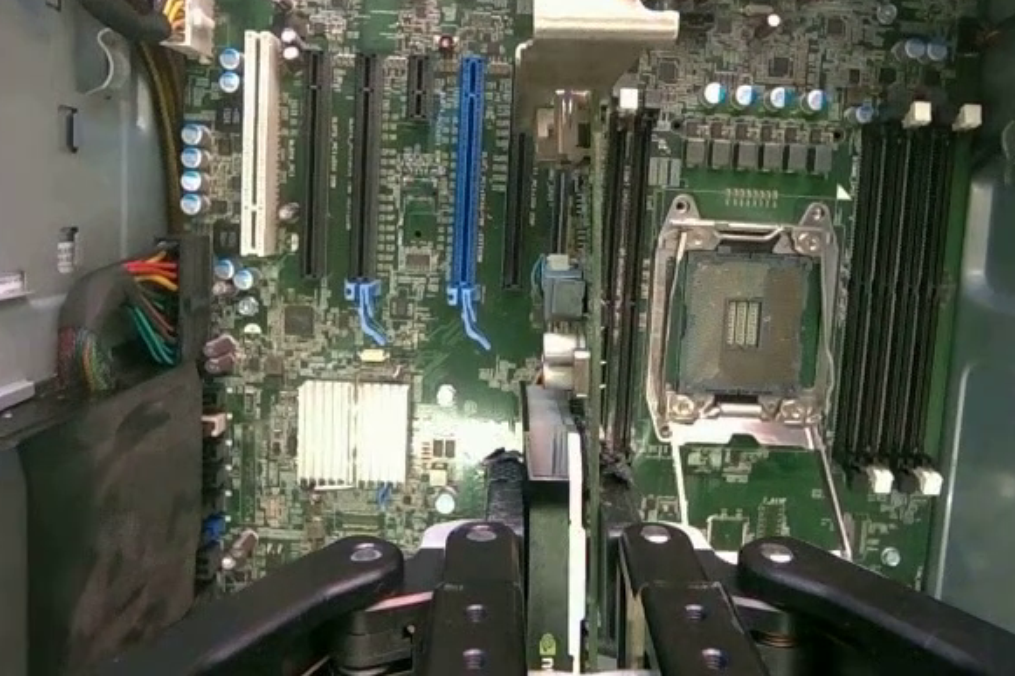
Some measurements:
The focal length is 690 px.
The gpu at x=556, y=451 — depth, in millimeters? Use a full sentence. The gpu at x=556, y=451 sits 138 mm from the camera.
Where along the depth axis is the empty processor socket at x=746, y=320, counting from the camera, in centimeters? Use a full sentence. The empty processor socket at x=746, y=320 sits 28.4 cm from the camera.
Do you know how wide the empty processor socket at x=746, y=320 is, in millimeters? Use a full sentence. The width of the empty processor socket at x=746, y=320 is 50 mm.
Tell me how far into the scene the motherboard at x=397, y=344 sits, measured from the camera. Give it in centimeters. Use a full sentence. Looking through the camera, the motherboard at x=397, y=344 is about 28.3 cm away.
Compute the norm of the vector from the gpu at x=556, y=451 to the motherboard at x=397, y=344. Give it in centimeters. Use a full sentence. The distance of the gpu at x=556, y=451 from the motherboard at x=397, y=344 is about 15.6 cm.
